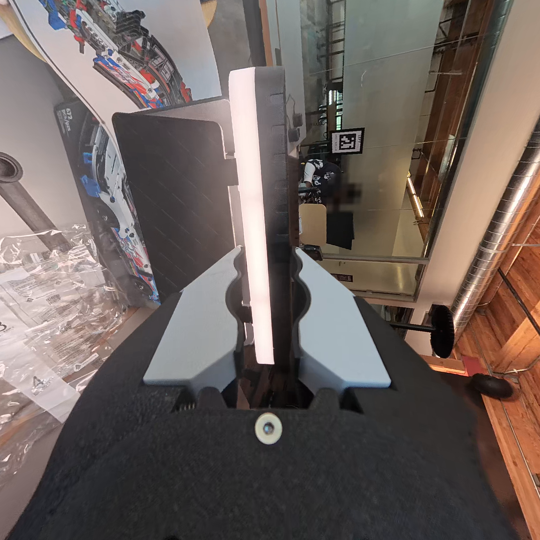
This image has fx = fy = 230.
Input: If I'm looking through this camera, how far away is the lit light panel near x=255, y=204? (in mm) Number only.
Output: 135
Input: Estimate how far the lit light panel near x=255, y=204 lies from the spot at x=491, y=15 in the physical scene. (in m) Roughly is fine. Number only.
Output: 4.04
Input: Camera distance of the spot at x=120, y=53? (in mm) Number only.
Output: 272
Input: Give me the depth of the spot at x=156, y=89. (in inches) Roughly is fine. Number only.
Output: 12
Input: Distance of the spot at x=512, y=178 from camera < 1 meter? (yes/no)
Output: no
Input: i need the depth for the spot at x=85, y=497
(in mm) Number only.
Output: 41
